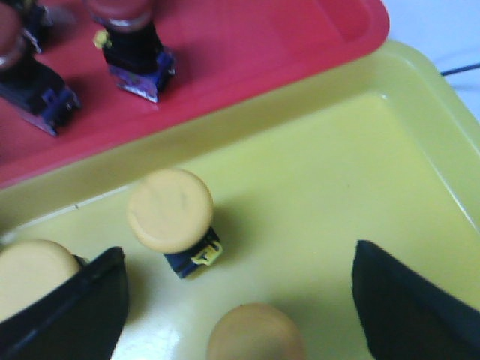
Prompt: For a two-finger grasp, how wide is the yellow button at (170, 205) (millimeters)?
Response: approximately 37 millimetres

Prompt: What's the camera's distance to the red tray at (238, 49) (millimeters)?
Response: approximately 290 millimetres

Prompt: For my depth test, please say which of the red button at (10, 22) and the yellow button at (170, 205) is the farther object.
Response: the red button

